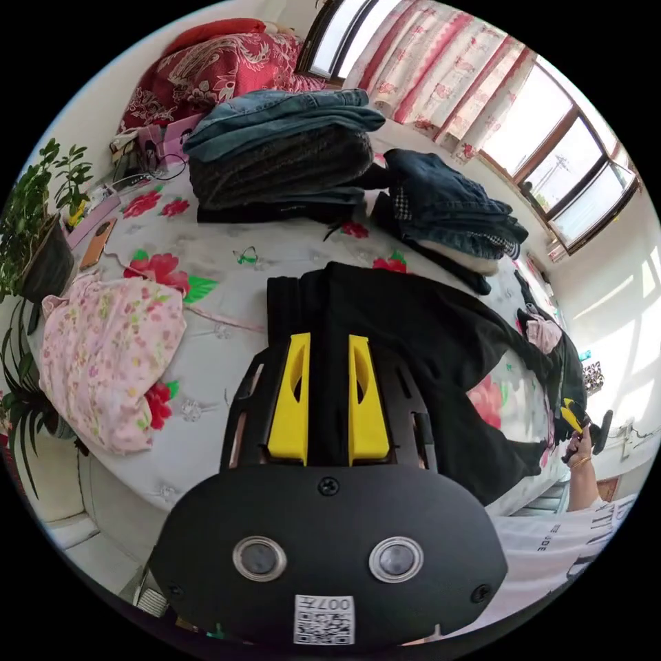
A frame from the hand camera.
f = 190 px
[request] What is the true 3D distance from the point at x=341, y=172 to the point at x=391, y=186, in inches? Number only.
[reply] 8
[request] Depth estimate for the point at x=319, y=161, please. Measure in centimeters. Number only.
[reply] 31
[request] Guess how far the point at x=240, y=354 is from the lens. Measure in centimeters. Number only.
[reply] 34
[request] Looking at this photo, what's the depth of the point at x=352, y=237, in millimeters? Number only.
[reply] 545
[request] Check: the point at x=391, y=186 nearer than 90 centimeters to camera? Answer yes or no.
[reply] yes
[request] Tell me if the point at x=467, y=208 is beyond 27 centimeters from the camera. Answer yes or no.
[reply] yes
